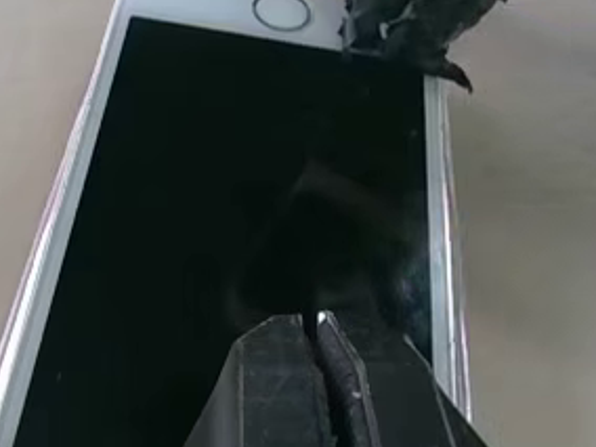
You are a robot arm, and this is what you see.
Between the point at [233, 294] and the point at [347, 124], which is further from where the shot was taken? point at [347, 124]
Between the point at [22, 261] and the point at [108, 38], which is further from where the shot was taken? point at [108, 38]
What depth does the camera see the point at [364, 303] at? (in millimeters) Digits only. 115
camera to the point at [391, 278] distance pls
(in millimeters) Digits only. 119
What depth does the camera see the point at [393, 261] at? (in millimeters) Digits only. 120
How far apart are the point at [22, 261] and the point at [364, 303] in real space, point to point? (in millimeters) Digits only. 47
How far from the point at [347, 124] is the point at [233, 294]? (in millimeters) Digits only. 38
